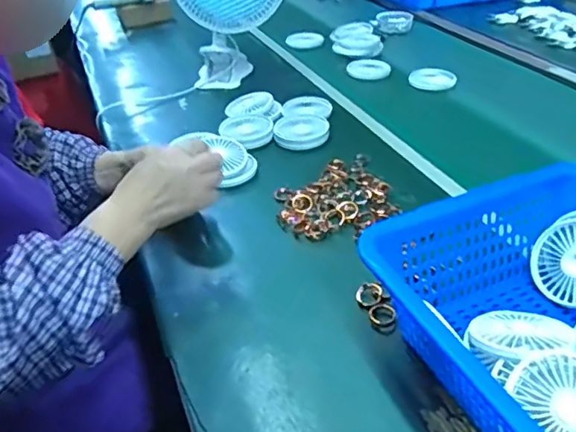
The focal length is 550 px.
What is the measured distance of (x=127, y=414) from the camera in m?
0.750

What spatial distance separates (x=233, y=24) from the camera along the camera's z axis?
1.097 metres

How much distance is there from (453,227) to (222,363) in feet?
0.881

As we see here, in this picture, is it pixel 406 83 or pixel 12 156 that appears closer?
pixel 12 156

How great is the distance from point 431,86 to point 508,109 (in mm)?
154

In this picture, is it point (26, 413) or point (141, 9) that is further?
point (141, 9)

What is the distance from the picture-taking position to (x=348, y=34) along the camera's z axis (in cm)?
123.3

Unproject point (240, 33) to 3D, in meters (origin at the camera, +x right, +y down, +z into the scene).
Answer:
(-0.099, -0.377, 1.133)

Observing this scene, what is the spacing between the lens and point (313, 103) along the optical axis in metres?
0.961

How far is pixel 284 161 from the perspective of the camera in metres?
0.856

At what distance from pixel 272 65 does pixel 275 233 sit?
0.547 meters

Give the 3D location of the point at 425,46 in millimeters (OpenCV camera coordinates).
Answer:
(299, -368, 1187)

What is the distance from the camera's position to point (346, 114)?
0.913 metres

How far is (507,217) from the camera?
56.2 cm

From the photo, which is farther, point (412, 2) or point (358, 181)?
point (412, 2)

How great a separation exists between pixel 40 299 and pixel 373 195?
43.1cm

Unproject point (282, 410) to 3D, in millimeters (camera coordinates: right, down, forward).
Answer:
(-5, 178, 499)

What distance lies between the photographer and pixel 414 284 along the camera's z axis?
544 millimetres

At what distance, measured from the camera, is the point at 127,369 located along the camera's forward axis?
0.746m

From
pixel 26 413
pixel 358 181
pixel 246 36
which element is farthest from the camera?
pixel 246 36

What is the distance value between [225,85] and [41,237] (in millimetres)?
647

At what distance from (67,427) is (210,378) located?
29.6 centimetres

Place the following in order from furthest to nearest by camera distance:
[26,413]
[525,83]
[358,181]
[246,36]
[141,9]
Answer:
[141,9] → [246,36] → [525,83] → [358,181] → [26,413]
